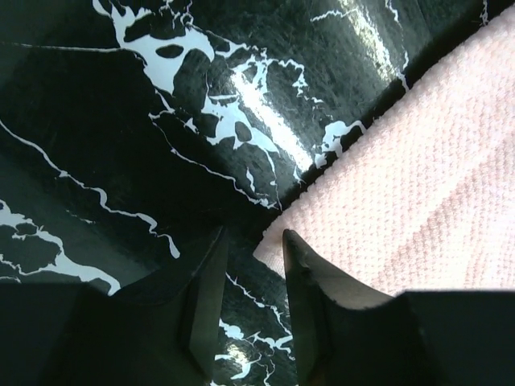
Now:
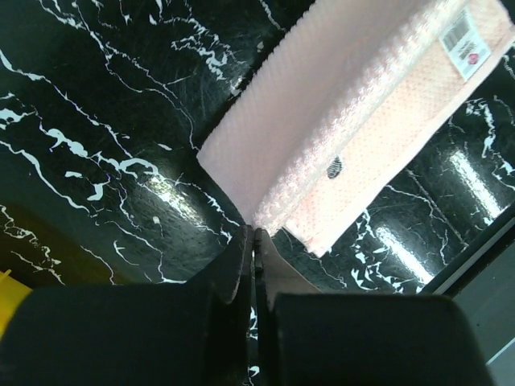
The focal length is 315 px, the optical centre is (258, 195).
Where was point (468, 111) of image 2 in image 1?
out of view
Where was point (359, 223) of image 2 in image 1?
hidden
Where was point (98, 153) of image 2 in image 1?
[255, 334]
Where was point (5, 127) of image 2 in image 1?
hidden
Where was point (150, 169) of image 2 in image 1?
hidden
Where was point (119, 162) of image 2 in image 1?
[275, 340]
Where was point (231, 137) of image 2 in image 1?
hidden
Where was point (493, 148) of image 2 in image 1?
out of view
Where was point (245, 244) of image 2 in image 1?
on the gripper
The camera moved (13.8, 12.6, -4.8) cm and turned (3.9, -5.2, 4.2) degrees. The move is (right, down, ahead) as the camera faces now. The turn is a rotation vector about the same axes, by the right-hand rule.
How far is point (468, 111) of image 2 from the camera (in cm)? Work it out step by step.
Same point in image 1: out of view, so can't triangulate
Depth by eye ≈ 27.9 cm
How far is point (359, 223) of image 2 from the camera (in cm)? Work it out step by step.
Same point in image 1: hidden, so can't triangulate
Depth by eye ≈ 29.1 cm
